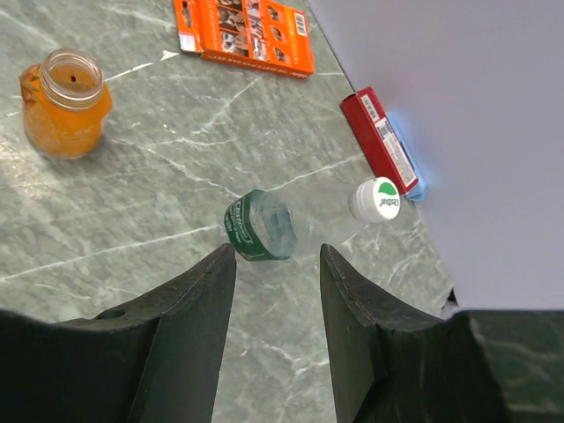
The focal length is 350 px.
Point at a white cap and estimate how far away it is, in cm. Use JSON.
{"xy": [379, 198], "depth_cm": 24.7}
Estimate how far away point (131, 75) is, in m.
0.382
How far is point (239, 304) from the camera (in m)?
0.416
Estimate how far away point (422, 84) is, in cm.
54.9
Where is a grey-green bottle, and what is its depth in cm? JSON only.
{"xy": [264, 227], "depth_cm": 34.6}
